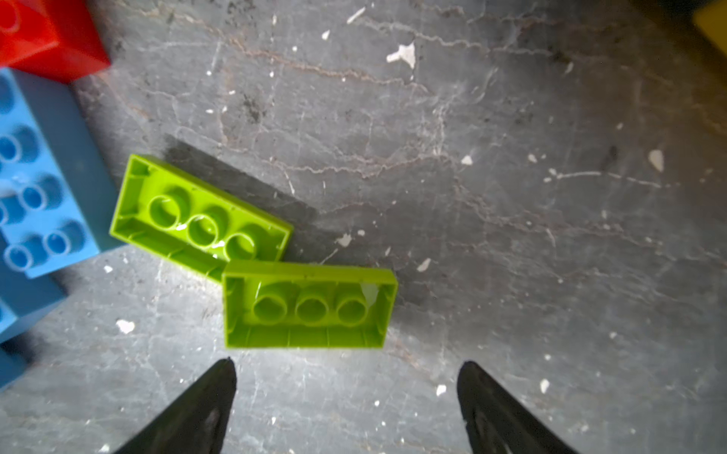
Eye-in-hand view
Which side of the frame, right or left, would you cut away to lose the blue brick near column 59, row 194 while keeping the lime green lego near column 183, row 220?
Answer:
Left.
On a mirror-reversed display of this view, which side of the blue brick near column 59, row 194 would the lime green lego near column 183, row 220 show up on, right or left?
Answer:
Left.
